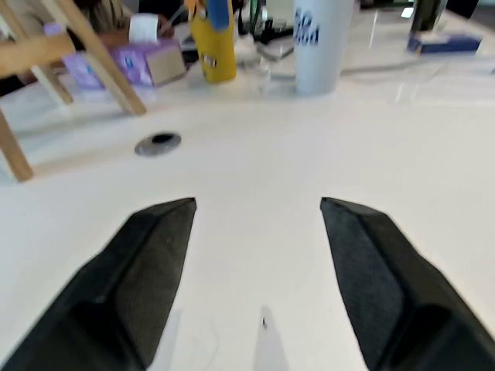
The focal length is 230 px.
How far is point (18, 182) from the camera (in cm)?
27.9
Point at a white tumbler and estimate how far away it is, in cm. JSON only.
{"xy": [322, 22], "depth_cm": 31.0}
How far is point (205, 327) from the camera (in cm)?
14.0
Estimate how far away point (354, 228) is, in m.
0.07
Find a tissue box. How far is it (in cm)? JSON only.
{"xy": [148, 65], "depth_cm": 47.7}
